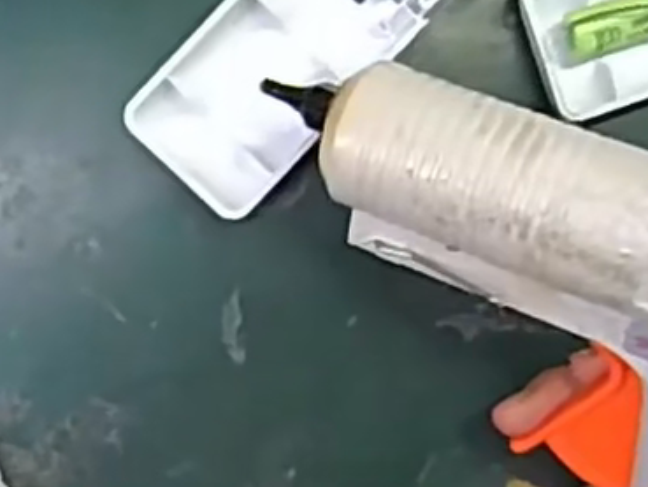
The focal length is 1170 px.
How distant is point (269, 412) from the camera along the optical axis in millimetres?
358

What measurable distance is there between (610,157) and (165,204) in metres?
0.14

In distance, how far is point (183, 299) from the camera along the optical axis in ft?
1.17

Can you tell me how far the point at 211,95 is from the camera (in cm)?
34.4

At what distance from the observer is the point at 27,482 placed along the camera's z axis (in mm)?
354

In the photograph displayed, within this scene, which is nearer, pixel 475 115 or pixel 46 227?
pixel 475 115

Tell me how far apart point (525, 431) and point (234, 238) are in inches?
4.08

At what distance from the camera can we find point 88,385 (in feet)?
1.17

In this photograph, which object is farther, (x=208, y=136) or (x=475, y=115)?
(x=208, y=136)

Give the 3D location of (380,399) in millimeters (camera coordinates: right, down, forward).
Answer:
(17, 48, 360)

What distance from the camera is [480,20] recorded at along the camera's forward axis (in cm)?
35.6

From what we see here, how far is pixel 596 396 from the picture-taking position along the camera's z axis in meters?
0.32

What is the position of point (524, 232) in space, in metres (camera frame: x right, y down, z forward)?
(0.050, -0.003, 0.289)

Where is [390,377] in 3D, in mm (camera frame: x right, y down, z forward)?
(21, 41, 360)

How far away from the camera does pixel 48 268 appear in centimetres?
35.4

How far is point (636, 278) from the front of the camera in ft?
0.92

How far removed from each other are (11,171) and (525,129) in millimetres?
154

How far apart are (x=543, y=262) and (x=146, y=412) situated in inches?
5.31

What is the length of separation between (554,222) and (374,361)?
0.310ft

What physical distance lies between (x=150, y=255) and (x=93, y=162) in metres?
0.03

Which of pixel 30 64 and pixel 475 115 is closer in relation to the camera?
pixel 475 115
